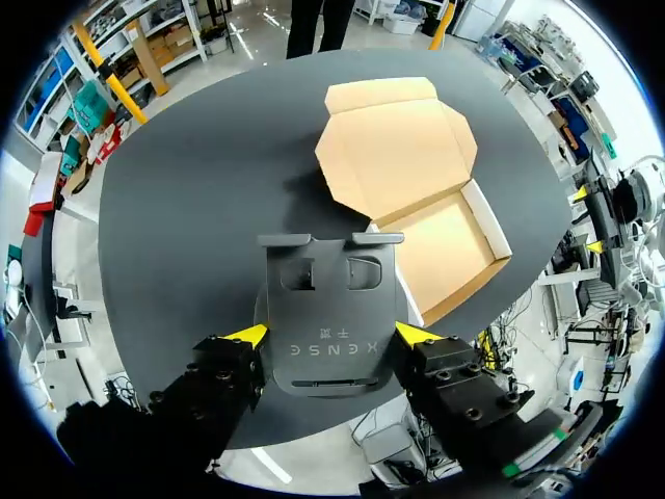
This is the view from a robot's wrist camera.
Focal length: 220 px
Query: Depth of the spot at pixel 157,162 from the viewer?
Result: 11.7 inches.
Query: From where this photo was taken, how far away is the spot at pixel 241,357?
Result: 2.6 inches.
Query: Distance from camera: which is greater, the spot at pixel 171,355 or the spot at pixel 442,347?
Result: The spot at pixel 171,355.
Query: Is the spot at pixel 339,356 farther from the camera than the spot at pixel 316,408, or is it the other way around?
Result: The spot at pixel 316,408.
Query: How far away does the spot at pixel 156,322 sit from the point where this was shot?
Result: 9.6 inches.
